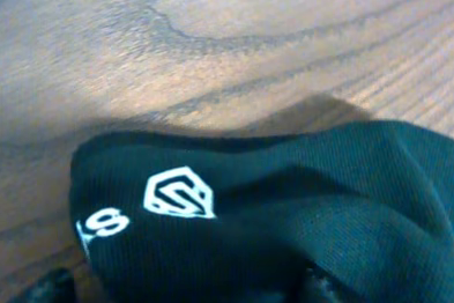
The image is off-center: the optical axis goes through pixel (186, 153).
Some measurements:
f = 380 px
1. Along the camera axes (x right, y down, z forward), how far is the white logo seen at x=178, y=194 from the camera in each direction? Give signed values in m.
(-0.002, 0.011, 0.096)
